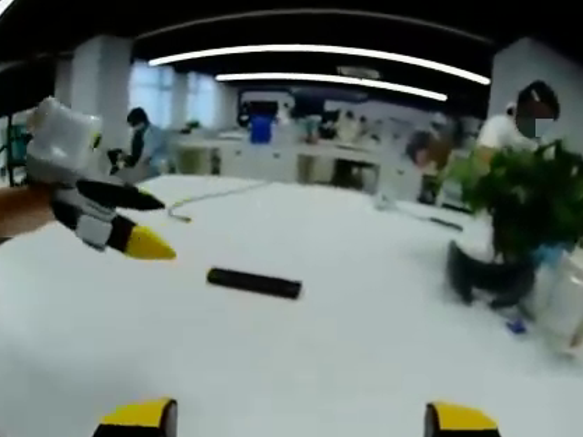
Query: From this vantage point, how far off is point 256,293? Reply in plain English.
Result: Around 423 millimetres.
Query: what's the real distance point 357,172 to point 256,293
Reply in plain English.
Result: Looks like 4194 millimetres.
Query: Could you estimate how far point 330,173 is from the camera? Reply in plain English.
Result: Maybe 4476 millimetres.
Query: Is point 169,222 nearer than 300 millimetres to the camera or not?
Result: No
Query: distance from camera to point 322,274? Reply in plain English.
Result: Point 322,274 sits about 492 millimetres away.
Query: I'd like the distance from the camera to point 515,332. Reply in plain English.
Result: Estimated at 341 millimetres.
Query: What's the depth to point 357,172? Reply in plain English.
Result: It's about 4402 millimetres away.
